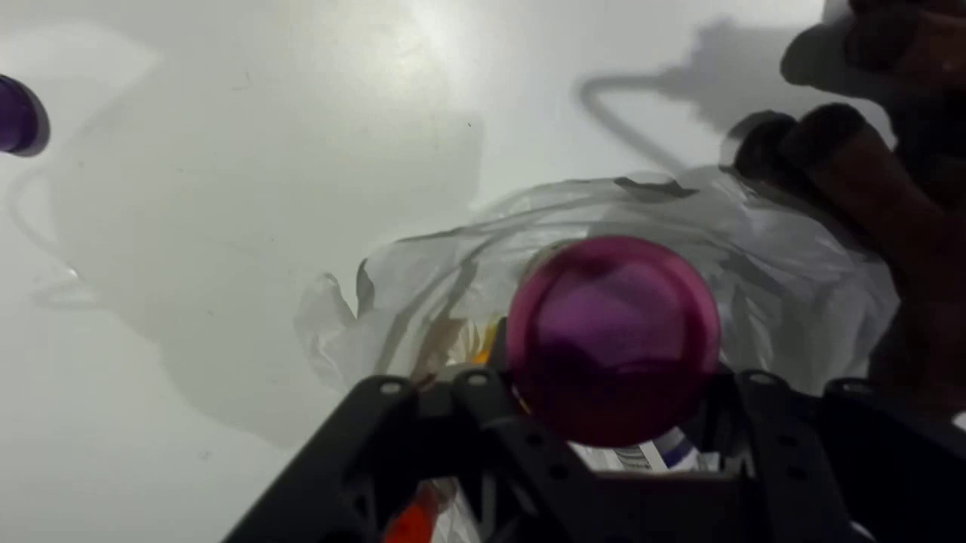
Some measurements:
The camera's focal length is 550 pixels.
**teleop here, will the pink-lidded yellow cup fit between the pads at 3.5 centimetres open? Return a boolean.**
False

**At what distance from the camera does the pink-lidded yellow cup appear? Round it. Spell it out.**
Thirteen centimetres

